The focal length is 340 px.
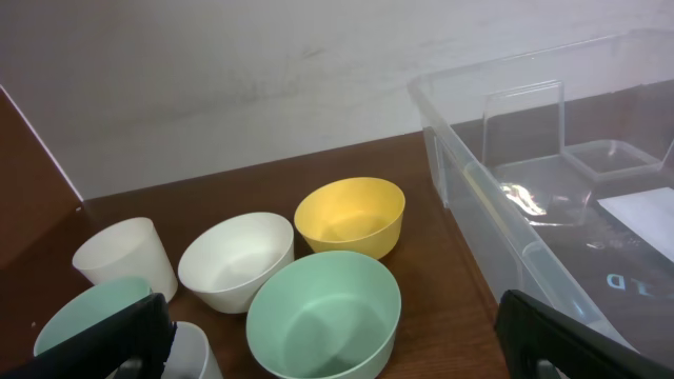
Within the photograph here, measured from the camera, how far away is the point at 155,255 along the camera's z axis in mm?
343

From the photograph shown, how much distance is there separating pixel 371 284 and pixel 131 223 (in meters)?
0.266

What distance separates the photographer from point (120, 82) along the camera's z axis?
0.576m

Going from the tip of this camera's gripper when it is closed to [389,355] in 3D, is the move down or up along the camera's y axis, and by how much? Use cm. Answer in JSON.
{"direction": "down", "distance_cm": 8.3}

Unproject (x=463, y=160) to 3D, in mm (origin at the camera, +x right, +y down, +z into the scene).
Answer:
(88, -21, 239)

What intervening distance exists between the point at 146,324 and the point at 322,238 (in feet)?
1.045

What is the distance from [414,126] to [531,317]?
560mm

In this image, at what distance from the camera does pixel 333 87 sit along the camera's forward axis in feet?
1.902

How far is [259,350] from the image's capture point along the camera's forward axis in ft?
0.819

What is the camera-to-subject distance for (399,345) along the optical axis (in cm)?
26.9

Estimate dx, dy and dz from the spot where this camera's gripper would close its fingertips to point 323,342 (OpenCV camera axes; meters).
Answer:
(-0.011, 0.092, 0.185)

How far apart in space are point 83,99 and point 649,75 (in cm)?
82.4

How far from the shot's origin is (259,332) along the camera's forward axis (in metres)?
0.264

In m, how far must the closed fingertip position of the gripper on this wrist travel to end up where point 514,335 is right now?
0.047

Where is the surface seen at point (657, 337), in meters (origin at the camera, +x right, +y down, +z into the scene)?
(0.217, 0.100, 0.230)

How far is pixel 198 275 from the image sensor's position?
0.348 meters

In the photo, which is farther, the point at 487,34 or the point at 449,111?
the point at 487,34

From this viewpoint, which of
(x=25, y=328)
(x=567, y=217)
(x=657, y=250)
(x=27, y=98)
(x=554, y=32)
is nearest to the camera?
(x=657, y=250)

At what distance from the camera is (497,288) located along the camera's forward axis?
276 millimetres

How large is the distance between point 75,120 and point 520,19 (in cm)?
77.6

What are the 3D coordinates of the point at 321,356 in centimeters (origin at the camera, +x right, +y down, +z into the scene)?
(-1.3, 13.2, 27.1)

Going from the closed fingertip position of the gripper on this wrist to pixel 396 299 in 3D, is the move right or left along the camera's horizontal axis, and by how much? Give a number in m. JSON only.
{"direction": "right", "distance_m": 0.044}

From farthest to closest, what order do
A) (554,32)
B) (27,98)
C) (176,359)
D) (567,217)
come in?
(27,98), (554,32), (567,217), (176,359)

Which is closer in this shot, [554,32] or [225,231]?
[225,231]

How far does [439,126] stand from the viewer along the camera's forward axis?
0.294 meters

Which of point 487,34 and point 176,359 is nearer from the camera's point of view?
point 176,359

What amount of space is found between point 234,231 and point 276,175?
0.697 ft
